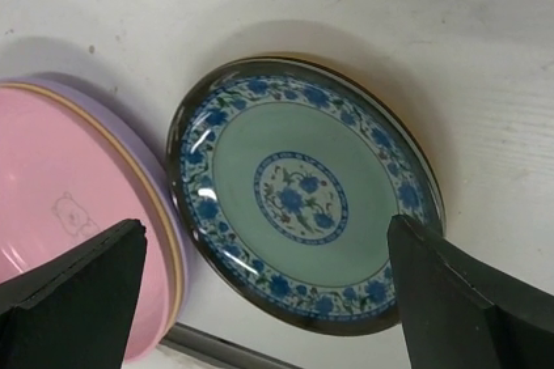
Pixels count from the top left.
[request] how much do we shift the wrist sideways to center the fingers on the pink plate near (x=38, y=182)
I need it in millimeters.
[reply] 164 millimeters left, approximately.
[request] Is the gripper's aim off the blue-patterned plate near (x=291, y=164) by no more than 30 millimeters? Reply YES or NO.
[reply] NO.
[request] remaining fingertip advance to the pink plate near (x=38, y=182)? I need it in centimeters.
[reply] The pink plate near (x=38, y=182): 13.7 centimeters.
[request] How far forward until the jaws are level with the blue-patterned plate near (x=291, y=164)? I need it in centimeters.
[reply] I'd say 8.3 centimeters.
